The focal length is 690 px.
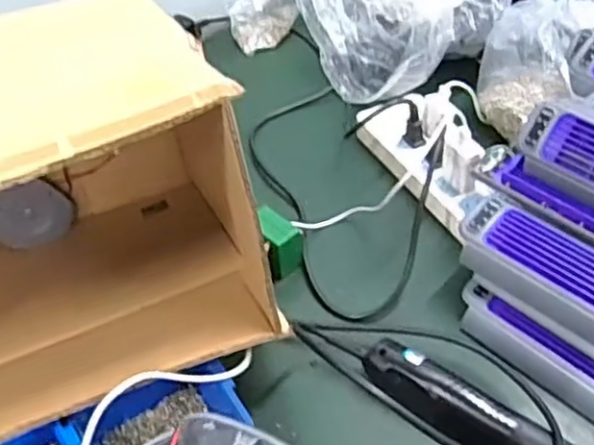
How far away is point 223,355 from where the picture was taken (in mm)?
556

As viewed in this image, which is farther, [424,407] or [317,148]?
[317,148]

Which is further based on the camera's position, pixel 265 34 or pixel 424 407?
pixel 265 34

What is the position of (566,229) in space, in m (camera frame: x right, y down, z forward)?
(0.246, 0.006, 0.612)

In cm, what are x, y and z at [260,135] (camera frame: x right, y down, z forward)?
(-4.3, -10.8, 85.8)

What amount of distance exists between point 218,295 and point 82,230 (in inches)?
8.13

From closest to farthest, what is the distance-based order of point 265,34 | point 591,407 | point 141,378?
1. point 141,378
2. point 591,407
3. point 265,34

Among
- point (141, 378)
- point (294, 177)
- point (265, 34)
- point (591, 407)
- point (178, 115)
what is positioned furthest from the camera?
point (265, 34)

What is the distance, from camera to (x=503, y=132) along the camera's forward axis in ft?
2.736

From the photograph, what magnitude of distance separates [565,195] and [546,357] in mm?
152

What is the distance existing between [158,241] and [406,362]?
29.8 cm

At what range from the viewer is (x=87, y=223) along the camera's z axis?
760 mm

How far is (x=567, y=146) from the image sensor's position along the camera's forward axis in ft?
2.085

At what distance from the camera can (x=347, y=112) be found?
87.4 cm

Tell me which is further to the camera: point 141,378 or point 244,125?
point 244,125

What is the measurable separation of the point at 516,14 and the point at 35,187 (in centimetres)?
59.1

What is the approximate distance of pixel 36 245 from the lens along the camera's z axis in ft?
2.429

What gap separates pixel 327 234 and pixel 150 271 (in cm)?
18.5

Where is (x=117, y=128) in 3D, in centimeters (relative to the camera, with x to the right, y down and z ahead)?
(-10.9, -5.8, 43.9)

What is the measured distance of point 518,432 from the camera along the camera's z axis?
54.4cm

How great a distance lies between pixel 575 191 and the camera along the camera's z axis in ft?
2.067

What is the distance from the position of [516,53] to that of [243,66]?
14.47 inches

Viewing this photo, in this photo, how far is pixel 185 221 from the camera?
74.8 centimetres
